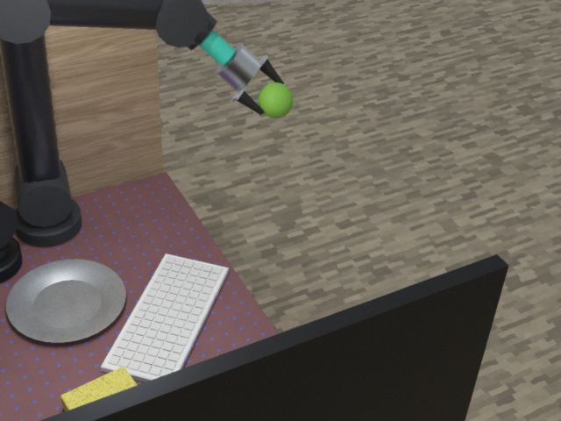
Which of the point at column 361, row 271 or the keyboard at column 166, row 318 is the shorter distance from the camera? keyboard at column 166, row 318
Is the plate at column 66, row 300 farther from the camera than the point at column 202, row 209, or is it the other way around? point at column 202, row 209
Which is at a greater distance from the camera, the point at column 278, row 31 or the point at column 12, row 296? point at column 278, row 31
How much distance separates the camera from the point at column 45, row 316, in feet? 5.2
Estimate depth: the point at column 117, row 296. Measure in feet. 5.3
Tell me the distance between the keyboard at column 166, row 318 and the plate at column 66, row 300. Measure in feet. 0.7
